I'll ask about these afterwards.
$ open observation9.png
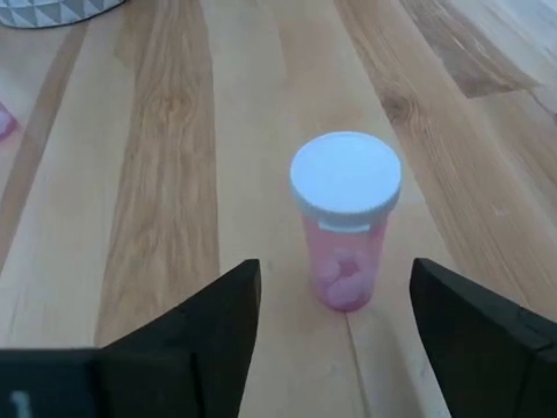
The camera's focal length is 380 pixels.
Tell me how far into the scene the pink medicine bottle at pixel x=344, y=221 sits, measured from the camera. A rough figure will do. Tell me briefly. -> 0.08m.
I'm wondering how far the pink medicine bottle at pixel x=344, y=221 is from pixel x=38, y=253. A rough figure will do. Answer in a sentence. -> It comes to 0.14m.
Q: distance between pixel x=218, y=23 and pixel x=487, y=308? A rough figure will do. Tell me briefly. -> Around 0.26m, point to point.
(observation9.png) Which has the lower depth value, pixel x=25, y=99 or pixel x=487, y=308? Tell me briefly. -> Pixel x=487, y=308.
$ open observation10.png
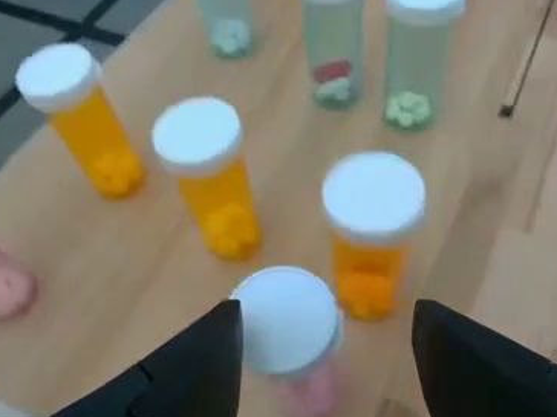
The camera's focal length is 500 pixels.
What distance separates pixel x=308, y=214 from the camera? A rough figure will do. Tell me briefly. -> Around 0.20m.
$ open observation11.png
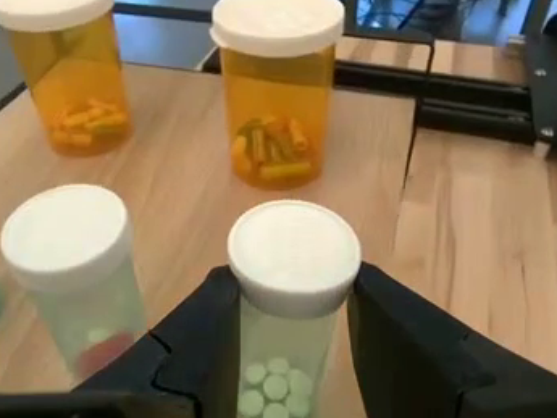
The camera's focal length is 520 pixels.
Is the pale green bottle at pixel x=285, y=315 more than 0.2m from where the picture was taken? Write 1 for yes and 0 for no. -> 0
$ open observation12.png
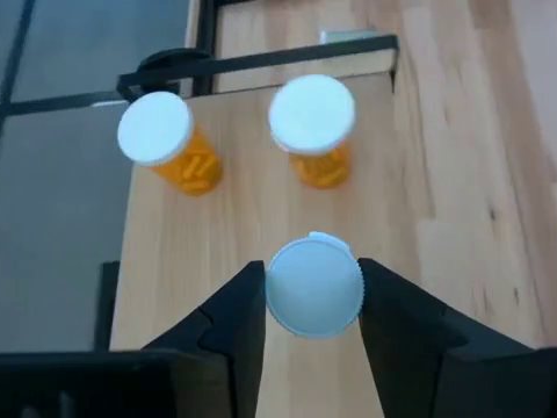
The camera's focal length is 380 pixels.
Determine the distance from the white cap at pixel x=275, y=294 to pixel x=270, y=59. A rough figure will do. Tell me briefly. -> Straight line: 0.21m.
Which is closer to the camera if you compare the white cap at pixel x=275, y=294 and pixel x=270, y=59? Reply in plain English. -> The white cap at pixel x=275, y=294, by the look of it.
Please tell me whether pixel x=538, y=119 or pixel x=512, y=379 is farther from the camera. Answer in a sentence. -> Pixel x=538, y=119 is further away.
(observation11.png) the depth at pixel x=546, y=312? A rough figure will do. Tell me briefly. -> Roughly 0.35m from the viewpoint.
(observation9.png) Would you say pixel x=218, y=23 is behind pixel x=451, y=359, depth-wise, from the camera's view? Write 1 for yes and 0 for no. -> 1
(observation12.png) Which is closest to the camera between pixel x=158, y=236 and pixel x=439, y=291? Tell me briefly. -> Pixel x=158, y=236, I think.
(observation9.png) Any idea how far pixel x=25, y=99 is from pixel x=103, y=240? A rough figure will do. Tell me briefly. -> Roughly 0.13m.
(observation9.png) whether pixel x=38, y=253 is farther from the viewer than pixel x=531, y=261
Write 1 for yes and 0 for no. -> 1
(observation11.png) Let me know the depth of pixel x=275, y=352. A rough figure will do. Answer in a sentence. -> That's 0.11m.
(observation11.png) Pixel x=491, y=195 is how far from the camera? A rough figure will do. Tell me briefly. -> About 0.43m from the camera.
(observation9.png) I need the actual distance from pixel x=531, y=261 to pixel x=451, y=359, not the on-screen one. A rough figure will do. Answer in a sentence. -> I'd say 0.08m.
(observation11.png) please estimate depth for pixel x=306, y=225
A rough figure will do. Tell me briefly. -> Looks like 0.11m.
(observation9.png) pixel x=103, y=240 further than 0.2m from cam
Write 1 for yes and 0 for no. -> 0
